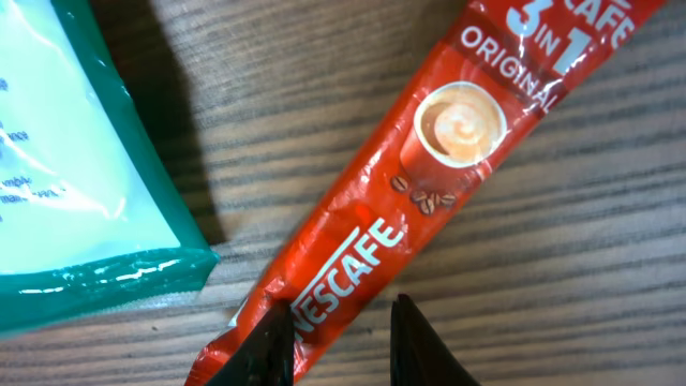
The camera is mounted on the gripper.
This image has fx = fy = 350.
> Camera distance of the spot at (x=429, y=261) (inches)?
Maybe 3.8 in.
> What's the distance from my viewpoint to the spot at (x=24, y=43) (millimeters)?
68 mm from the camera.
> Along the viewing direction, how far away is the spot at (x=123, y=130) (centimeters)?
7.3 cm or so.
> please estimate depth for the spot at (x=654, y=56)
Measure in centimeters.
About 7.5 cm.
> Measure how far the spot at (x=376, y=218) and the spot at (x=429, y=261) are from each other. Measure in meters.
Looks like 0.026 m.
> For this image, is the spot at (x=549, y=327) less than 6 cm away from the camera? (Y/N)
N
